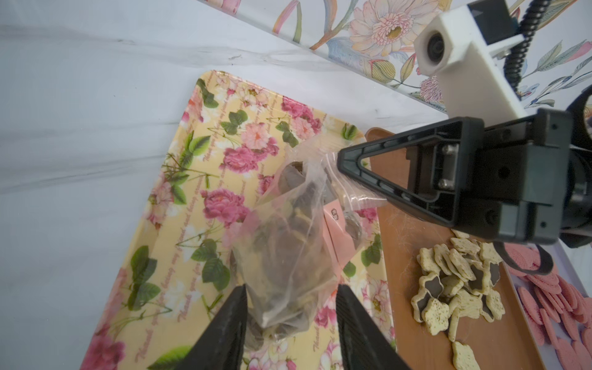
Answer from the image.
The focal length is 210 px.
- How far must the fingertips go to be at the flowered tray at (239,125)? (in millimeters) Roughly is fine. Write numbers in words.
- one hundred seventy-four millimetres
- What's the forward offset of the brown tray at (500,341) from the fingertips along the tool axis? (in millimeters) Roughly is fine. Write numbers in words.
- seventy-four millimetres
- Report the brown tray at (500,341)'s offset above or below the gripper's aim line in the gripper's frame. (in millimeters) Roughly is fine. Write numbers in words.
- down: one hundred seventy-eight millimetres
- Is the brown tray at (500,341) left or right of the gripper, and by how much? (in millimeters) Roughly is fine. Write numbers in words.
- right: two hundred forty-two millimetres
